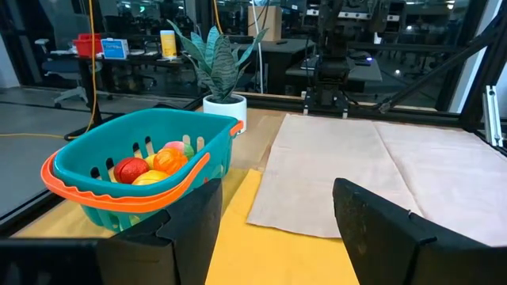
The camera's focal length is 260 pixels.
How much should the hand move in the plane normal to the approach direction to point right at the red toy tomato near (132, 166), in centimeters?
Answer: 17.4 centimeters left, then 8.7 centimeters down
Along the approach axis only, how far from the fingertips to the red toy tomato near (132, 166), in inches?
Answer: 8.3 inches
